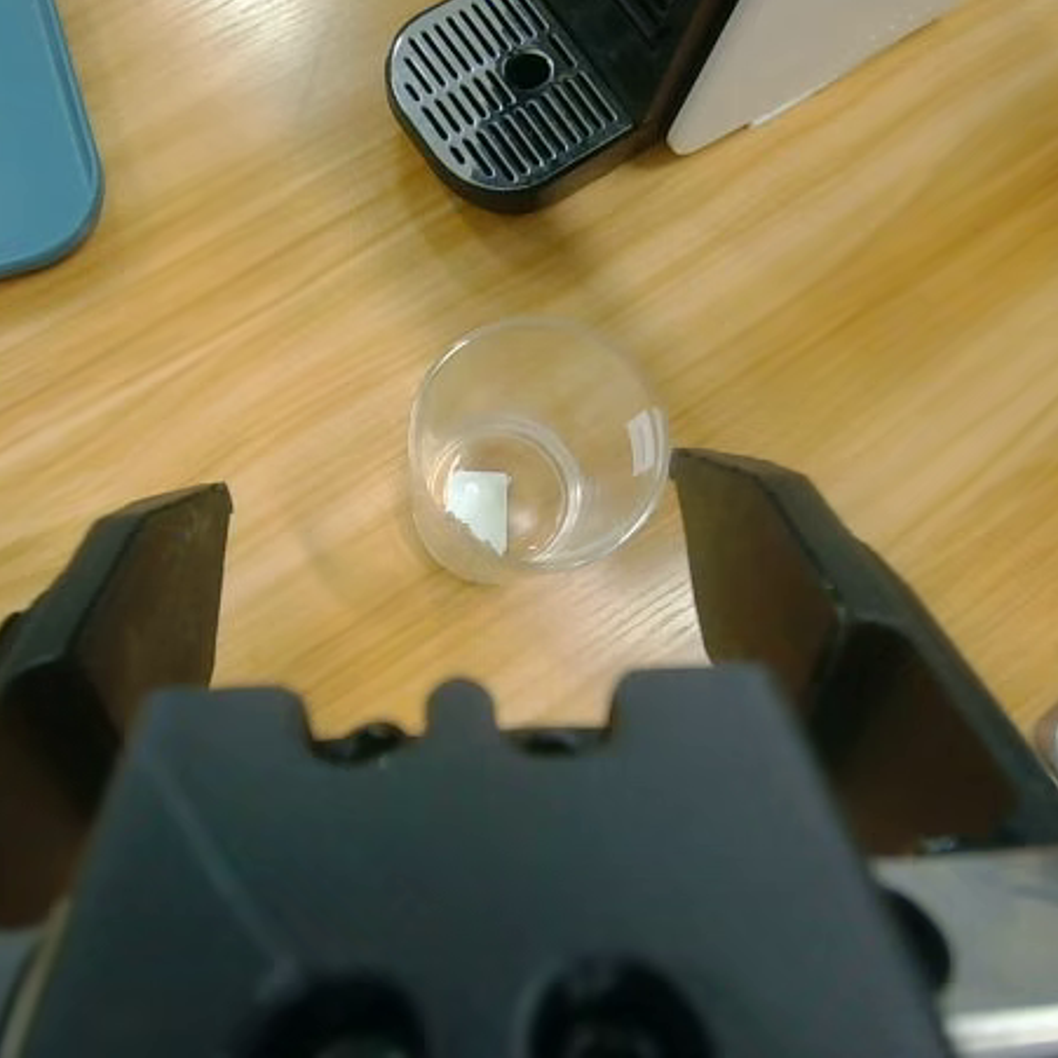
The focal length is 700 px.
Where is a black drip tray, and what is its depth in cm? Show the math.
Pixel: (496, 95)
Edges: (430, 9), (562, 180)
Apparent size = sqrt((562 - 430)^2 + (180 - 9)^2) = 216 px
True size: about 8.6 cm
Distance from the camera = focal length * true size / apparent size = 700 * 8.6 / 216 = 27.9 cm
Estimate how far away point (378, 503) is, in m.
0.26
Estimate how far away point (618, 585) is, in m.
0.27
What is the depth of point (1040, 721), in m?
0.27
